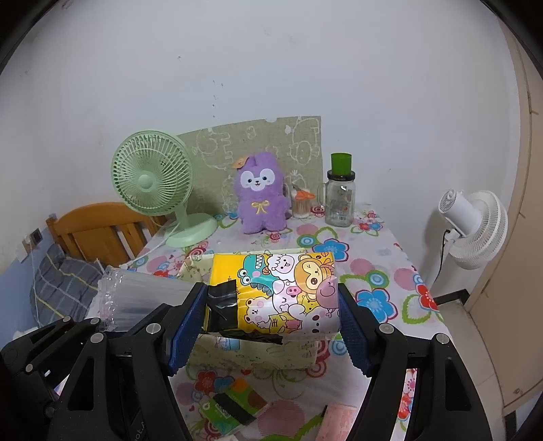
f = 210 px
depth reading for pixel (322,282)	11 cm
measured depth of pixel (126,153)	36 cm
range to pixel (320,290)	11 cm
range to pixel (233,55)	42 cm
pixel (176,360) depth value	6 cm
d(pixel (210,257), pixel (371,306))	28 cm
